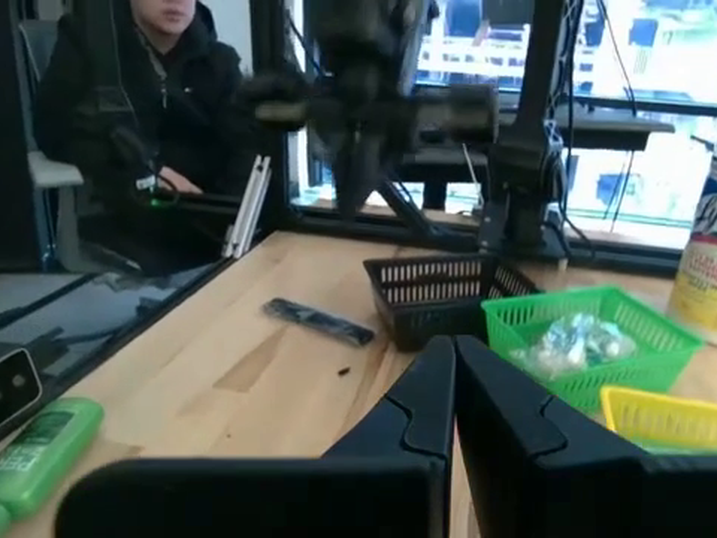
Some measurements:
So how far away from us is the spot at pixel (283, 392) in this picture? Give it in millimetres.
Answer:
396
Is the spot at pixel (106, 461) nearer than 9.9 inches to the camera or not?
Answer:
No
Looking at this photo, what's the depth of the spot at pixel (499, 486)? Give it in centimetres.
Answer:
6.8
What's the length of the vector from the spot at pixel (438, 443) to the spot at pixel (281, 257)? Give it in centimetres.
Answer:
59.5
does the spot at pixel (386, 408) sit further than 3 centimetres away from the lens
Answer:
Yes
